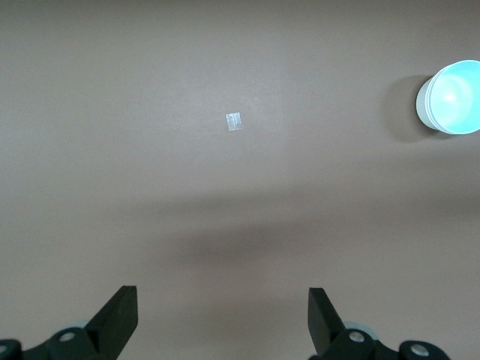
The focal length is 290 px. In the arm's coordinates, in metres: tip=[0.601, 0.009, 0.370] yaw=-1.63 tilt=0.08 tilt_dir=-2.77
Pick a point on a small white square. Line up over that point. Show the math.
Small white square: at (234, 120)
Going straight down, the gripper lands at: (230, 185)
Gap right in the picture ≈ 0.011 m
Gap up in the picture ≈ 0.117 m
Picture right, in the arm's axes = (cos(yaw), sin(yaw)) = (cos(-1.63), sin(-1.63)) = (-0.059, -0.998)
Picture up, in the arm's axes = (-sin(yaw), cos(yaw)) = (0.998, -0.059)
Move = gap right * picture right + gap up * picture up = 0.011 * (-0.059, -0.998) + 0.117 * (0.998, -0.059) = (0.116, -0.018) m
New position = tip + move = (0.601, 0.009) + (0.116, -0.018) = (0.717, -0.009) m
Length of the move = sqrt(0.116^2 + (-0.018)^2) = 0.117 m
Lined up before moving (within 0.02 m)? 0.117 >= 0.02, so no
